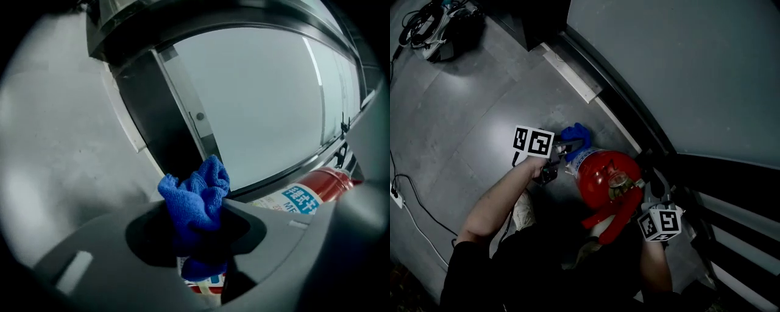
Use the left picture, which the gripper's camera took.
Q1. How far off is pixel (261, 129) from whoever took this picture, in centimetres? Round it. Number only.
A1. 28

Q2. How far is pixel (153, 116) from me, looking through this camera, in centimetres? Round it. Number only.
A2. 26

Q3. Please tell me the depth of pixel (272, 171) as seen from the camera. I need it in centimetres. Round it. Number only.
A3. 35

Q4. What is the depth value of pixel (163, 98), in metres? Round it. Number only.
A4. 0.23

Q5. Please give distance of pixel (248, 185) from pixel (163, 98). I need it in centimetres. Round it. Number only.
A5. 48

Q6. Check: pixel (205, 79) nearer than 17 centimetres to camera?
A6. no

